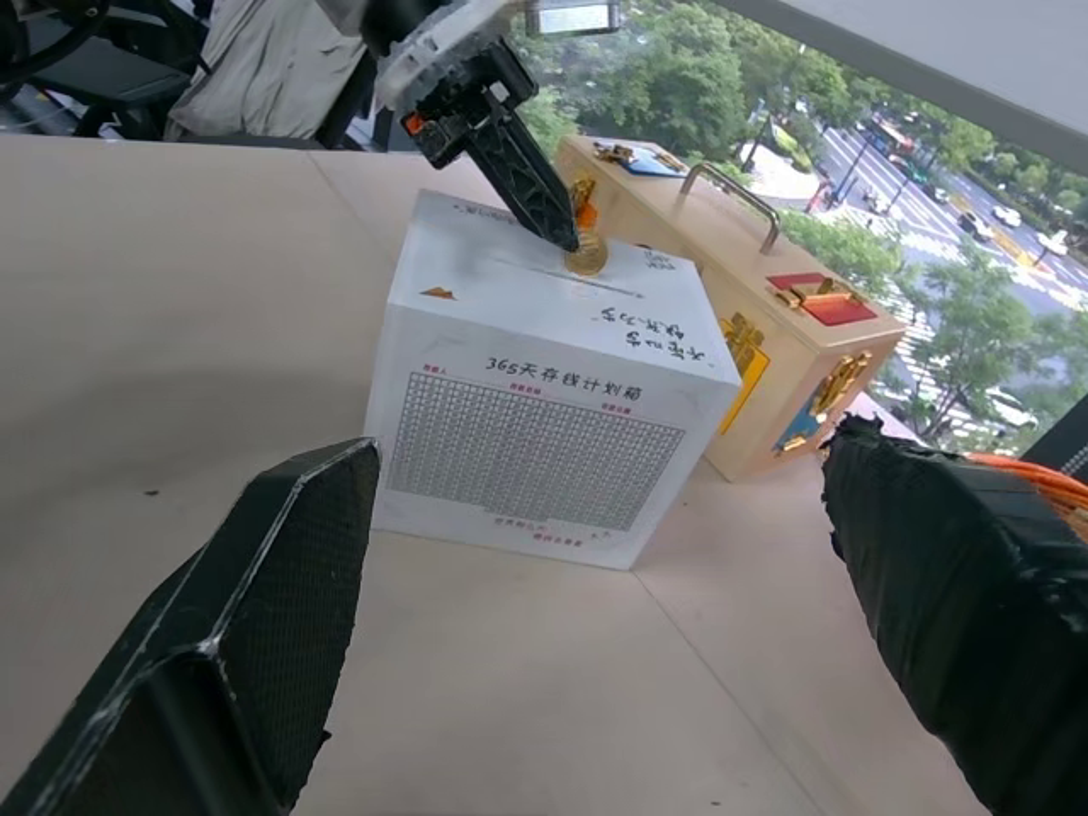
Q1. On screen, relative to the white box near 536,441, is the gold coin up or down?
A1. up

Q2. Is the white box near 536,441 narrow enough relative to a 10 inches gripper opening? Answer yes or no.
A2. yes

